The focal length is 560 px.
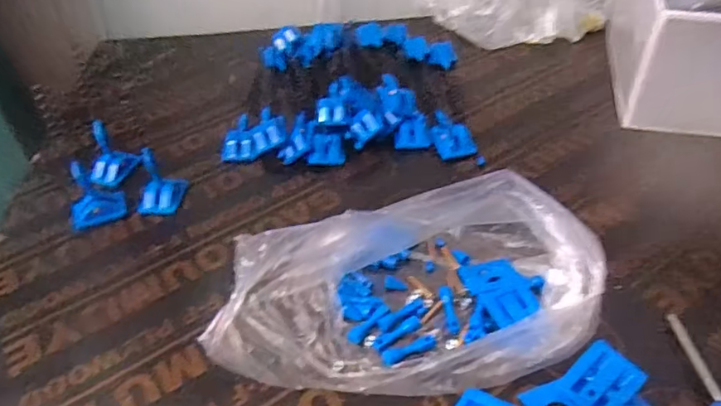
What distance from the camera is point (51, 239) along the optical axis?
0.484 meters

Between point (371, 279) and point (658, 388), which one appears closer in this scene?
point (658, 388)

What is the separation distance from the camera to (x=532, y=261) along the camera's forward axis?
428 mm

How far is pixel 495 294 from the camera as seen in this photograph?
1.336 feet

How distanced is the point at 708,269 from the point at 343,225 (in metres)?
0.282

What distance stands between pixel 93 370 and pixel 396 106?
0.358 meters

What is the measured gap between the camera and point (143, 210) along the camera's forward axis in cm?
50.3

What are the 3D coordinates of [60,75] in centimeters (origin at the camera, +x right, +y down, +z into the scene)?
(-38.6, -16.4, 70.8)

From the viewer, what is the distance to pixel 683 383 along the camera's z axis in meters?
0.365

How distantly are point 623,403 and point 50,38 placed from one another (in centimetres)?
73.1

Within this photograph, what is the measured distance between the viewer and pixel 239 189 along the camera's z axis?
20.68 inches

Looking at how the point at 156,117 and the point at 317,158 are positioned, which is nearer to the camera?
the point at 317,158

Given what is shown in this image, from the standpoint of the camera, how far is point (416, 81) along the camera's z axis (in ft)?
2.131

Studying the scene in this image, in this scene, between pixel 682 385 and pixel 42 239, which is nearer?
pixel 682 385

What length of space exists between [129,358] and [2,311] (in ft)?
0.410

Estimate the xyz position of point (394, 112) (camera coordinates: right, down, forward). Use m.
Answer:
(0.033, -0.091, 0.563)

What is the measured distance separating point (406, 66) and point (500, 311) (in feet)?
1.178

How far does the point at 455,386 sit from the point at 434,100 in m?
0.352

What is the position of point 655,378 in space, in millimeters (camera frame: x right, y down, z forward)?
(192, 114, 370)

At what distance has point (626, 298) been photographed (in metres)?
0.417

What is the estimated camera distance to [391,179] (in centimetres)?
52.4

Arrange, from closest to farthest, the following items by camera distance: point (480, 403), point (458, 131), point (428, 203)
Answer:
point (480, 403)
point (428, 203)
point (458, 131)

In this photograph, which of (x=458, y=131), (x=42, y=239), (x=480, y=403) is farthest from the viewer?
(x=458, y=131)
